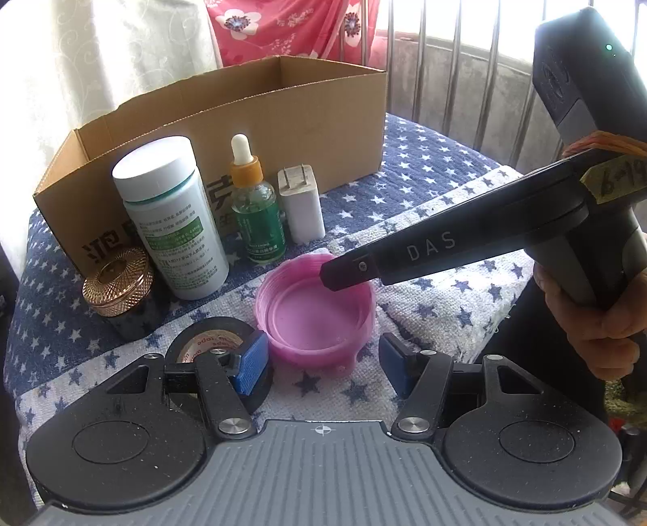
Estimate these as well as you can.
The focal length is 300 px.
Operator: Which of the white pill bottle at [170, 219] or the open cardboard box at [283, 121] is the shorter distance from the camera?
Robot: the white pill bottle
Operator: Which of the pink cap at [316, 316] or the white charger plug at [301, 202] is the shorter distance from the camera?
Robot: the pink cap
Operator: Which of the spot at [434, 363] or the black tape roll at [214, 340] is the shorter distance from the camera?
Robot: the spot at [434, 363]
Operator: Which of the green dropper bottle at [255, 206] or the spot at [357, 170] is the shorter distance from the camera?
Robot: the green dropper bottle at [255, 206]
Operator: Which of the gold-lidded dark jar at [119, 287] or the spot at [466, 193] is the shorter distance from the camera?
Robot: the gold-lidded dark jar at [119, 287]
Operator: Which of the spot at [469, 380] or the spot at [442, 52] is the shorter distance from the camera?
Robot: the spot at [469, 380]
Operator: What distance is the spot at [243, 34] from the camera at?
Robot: around 109.1 centimeters
